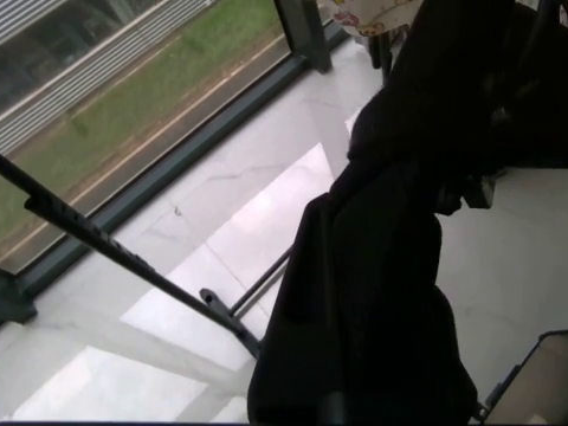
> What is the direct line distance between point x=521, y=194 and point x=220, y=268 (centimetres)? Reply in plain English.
roughly 92 cm
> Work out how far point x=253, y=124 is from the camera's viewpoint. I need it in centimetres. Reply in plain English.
Looks like 151 cm.
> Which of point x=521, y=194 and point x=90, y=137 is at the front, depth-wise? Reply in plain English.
Point x=521, y=194, it seems.
